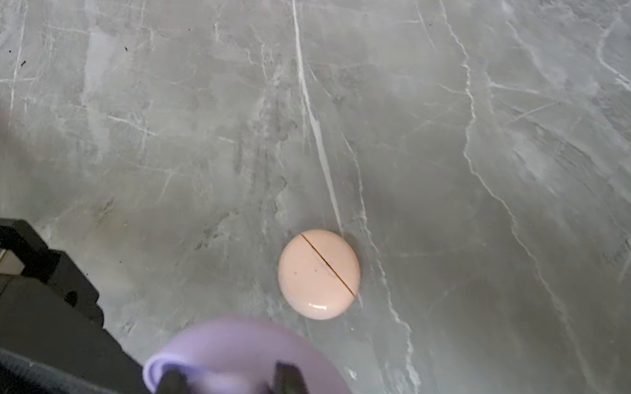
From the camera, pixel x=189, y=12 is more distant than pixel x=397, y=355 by 3.3 inches.
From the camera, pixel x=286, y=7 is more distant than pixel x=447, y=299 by 2.7 inches.
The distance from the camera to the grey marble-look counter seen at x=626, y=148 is 13.5 inches.
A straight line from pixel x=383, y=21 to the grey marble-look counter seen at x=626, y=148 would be 6.6 inches long.
